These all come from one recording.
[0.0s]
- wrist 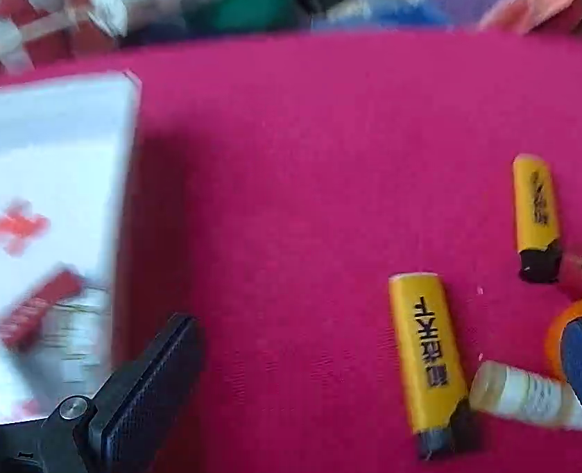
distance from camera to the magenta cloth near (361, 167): 22.9 cm.
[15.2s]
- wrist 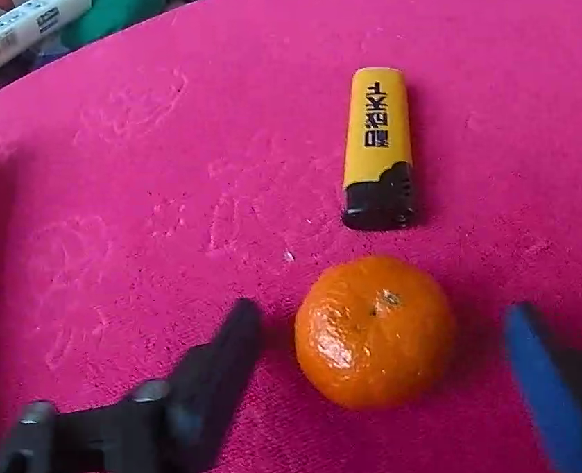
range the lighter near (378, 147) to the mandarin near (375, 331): 7.7 cm.
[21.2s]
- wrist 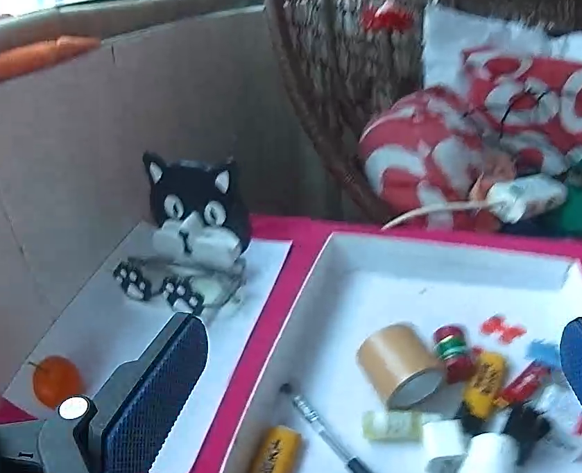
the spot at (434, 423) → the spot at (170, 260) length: 30.4 cm.
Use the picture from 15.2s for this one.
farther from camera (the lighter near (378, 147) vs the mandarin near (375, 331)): The lighter.
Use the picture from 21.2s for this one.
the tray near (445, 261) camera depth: 40.3 cm.
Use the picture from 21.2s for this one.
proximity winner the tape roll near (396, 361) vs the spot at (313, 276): The tape roll near (396, 361).
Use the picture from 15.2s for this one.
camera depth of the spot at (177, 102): 20.6 cm.
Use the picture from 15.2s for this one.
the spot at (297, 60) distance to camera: 20.8 cm.
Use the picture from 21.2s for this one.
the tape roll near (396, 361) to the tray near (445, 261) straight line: 15.8 cm.
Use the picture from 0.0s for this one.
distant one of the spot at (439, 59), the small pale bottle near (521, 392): The spot at (439, 59).
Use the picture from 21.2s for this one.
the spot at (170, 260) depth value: 44.1 cm.
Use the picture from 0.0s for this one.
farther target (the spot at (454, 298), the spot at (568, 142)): The spot at (568, 142).
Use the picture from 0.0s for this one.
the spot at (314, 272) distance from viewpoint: 19.3 cm.
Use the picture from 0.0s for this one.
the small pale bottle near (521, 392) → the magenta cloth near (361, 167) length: 14.3 cm.
